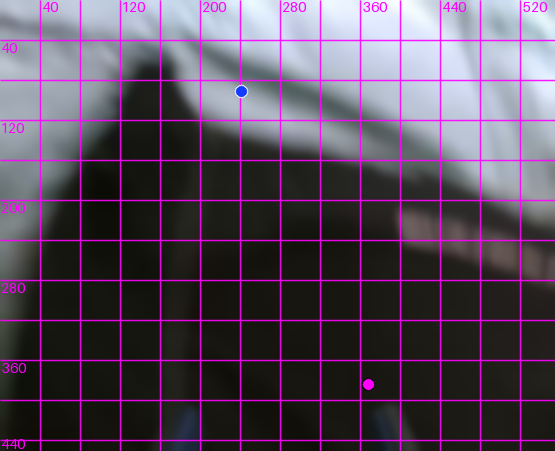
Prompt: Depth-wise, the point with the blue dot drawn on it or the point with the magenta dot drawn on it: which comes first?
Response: the point with the magenta dot drawn on it

